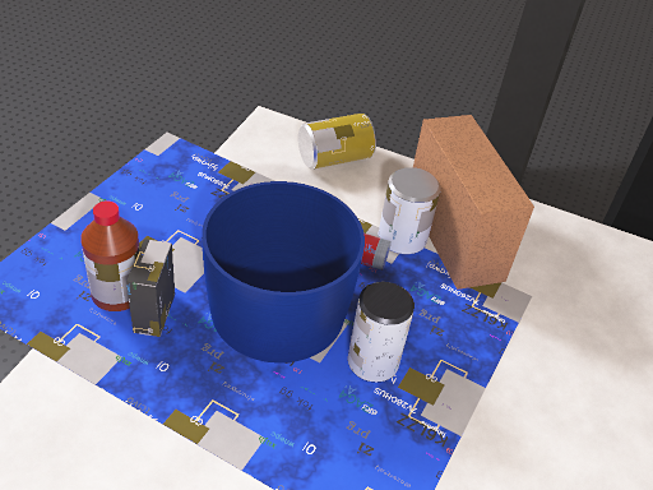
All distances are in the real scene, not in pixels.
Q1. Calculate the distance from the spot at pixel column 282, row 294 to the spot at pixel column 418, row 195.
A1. ~29 centimeters

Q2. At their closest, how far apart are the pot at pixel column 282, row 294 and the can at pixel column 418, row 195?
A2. ~10 centimeters

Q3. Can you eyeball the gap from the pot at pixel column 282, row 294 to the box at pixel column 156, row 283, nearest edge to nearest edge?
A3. ~4 centimeters

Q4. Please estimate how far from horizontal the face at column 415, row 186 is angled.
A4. ~0°

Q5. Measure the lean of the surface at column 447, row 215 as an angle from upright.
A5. ~0°

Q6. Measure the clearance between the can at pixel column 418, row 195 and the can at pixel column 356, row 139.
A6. ~13 centimeters

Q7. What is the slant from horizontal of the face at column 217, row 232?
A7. ~88°

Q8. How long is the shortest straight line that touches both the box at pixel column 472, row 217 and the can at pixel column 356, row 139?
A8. ~8 centimeters

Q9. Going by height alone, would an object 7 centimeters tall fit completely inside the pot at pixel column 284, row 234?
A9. Yes

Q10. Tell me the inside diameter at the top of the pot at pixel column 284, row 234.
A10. ~19 centimeters

